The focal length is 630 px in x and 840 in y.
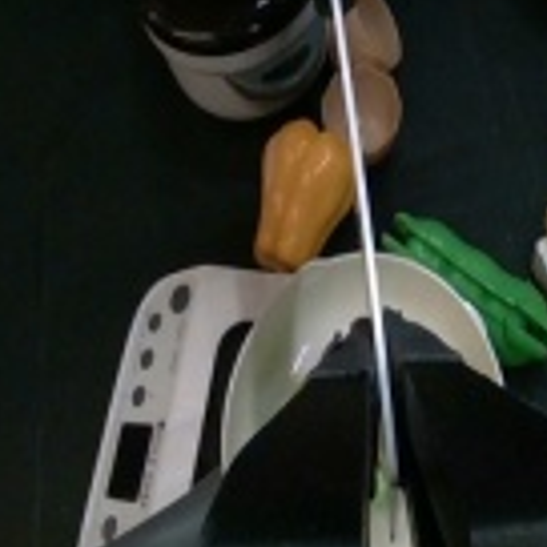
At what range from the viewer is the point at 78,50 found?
16.56 inches

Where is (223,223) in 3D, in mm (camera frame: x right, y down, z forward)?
(-26, -20, 349)

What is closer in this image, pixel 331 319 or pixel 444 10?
pixel 331 319

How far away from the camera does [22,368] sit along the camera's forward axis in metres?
0.343

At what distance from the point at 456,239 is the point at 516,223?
0.040 metres

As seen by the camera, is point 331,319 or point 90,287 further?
point 90,287

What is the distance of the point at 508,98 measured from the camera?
1.117 ft

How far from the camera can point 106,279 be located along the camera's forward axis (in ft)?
1.155

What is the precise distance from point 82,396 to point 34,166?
0.120m

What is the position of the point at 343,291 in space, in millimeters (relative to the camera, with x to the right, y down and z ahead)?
(31, 6, 277)

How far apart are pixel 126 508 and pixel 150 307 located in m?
0.076

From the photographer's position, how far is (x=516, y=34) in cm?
35.5

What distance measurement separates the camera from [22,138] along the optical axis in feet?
1.318

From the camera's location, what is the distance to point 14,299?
0.360 metres

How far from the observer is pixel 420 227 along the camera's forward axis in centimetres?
30.1

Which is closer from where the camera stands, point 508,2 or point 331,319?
point 331,319

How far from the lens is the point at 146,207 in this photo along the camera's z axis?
36.4 cm

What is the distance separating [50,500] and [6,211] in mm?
137

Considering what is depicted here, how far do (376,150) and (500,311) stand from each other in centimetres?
9.5

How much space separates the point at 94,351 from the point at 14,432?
4.7 centimetres

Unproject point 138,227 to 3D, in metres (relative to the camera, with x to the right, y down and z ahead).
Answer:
(-0.073, -0.019, 0.360)
